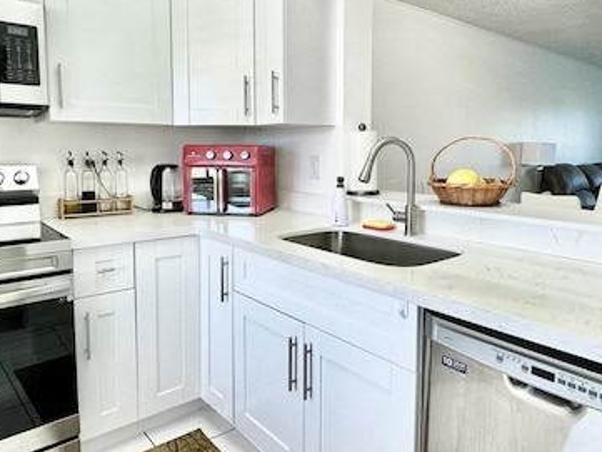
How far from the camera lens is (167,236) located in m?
1.92

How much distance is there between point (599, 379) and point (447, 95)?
3434mm

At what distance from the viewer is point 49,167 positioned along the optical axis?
221cm

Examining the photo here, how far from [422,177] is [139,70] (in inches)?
93.6

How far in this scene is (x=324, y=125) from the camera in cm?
221

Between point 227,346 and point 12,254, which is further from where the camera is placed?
point 227,346

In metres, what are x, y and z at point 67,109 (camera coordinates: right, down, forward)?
(-1.00, -0.51, 1.97)

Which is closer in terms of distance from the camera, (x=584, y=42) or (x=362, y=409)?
(x=362, y=409)

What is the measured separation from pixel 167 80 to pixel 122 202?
646 millimetres

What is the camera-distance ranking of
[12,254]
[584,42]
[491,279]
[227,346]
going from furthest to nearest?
[584,42] → [227,346] → [12,254] → [491,279]

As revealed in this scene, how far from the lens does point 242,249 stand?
1.76m

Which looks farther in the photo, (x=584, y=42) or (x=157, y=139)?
(x=584, y=42)

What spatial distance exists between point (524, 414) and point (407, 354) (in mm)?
291

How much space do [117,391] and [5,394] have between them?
1.31ft

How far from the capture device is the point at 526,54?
4.72 m

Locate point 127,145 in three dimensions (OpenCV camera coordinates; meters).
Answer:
(-0.91, -0.44, 2.43)

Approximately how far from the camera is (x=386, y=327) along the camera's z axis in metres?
1.22

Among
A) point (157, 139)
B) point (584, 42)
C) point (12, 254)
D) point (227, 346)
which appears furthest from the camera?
point (584, 42)

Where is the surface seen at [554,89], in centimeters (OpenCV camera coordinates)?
(315, -170, 532)

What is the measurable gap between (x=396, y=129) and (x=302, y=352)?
2384 mm

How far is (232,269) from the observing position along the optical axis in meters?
1.84

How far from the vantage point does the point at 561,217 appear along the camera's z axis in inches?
58.9

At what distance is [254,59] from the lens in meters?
2.09
